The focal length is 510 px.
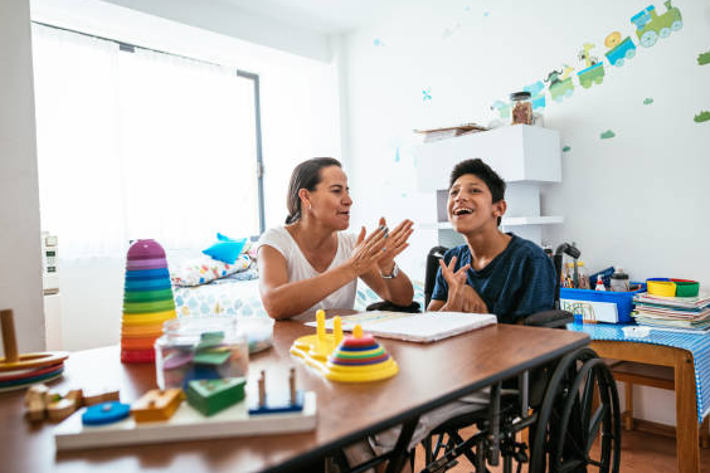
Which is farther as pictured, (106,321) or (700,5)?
(106,321)

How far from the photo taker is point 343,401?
0.72 m

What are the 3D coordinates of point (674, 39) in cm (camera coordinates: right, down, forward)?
(145, -90, 237)

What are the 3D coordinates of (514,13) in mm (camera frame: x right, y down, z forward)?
(910, -1278, 2957)

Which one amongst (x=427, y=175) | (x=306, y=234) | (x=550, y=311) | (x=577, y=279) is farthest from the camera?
(x=427, y=175)

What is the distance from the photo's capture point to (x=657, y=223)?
2454 millimetres

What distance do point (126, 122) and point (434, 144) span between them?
230 cm

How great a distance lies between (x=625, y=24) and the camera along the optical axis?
251 cm

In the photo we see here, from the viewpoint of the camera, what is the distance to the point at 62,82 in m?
3.38

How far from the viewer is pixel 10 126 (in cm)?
215

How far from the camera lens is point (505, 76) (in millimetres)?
2999

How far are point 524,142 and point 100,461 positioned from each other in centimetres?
232

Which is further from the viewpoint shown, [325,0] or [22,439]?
[325,0]

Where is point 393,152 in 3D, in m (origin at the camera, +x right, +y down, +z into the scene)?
(0.28, -0.61, 3.77)

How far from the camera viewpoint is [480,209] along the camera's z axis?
1.80 metres

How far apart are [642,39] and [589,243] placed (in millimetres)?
1002

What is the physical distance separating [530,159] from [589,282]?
68 centimetres

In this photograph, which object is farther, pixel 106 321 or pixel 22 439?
pixel 106 321

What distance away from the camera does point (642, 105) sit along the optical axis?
2.47 meters

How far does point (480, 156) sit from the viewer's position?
8.83ft

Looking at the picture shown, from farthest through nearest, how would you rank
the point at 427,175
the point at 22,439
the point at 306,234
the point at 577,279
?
the point at 427,175
the point at 577,279
the point at 306,234
the point at 22,439

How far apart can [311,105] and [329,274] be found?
3.04 metres

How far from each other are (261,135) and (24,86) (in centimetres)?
260
